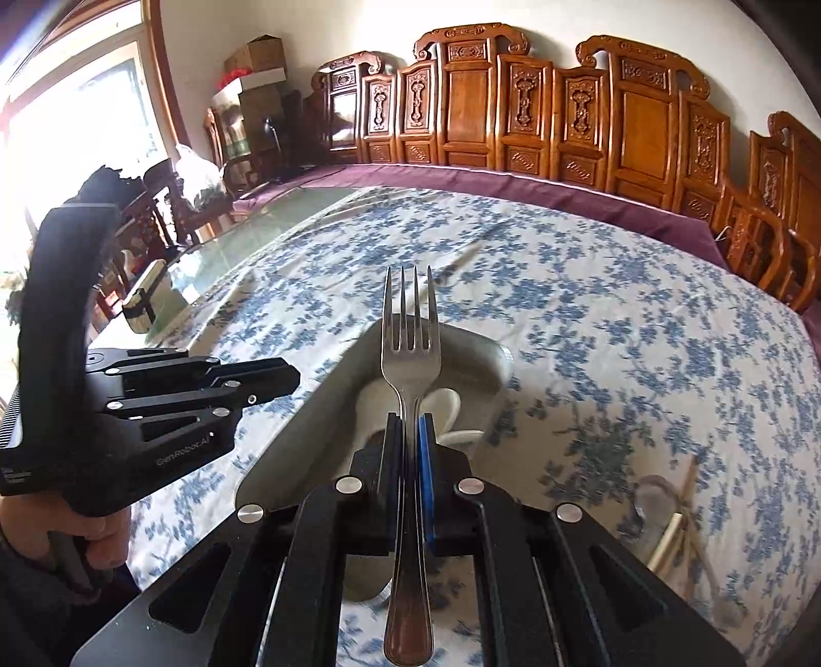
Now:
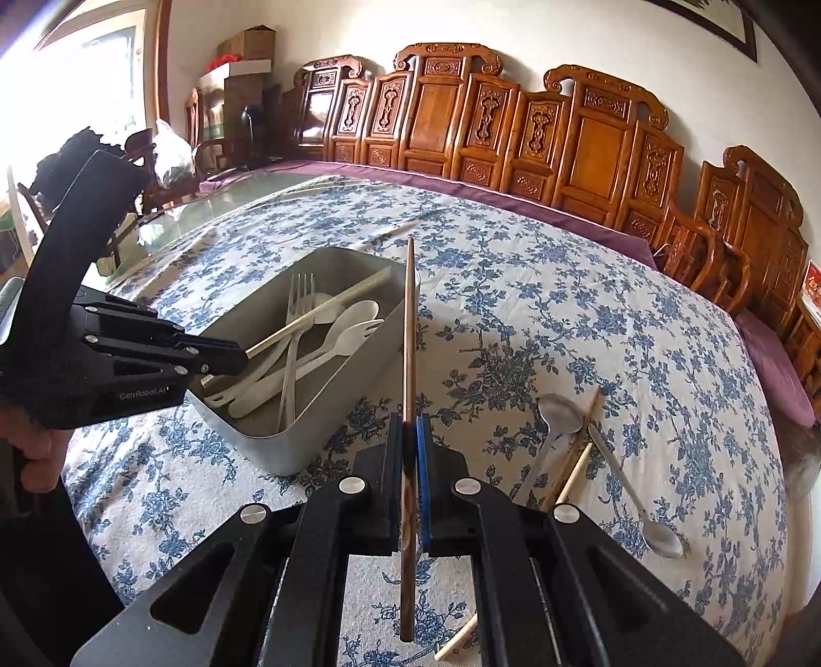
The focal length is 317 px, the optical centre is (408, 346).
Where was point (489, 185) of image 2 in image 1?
[538, 174]
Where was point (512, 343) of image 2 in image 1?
[609, 414]
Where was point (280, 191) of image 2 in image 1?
[319, 213]
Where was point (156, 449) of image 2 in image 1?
hidden
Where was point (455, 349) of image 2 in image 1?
[549, 431]
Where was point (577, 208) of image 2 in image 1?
[632, 192]
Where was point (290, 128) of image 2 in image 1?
[317, 134]
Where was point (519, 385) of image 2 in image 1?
[616, 469]
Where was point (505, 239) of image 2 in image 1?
[580, 257]
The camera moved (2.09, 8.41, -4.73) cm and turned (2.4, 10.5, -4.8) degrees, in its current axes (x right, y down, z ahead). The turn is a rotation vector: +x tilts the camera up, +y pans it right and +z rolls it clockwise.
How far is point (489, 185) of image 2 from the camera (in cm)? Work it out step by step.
Match in image 1: (538, 174)
Lens distortion: too large to triangulate
Depth by eye ≈ 115.1 cm
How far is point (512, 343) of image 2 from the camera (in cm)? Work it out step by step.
Match in image 1: (609, 414)
Lens distortion: too large to triangulate
Depth by eye ≈ 30.3 cm
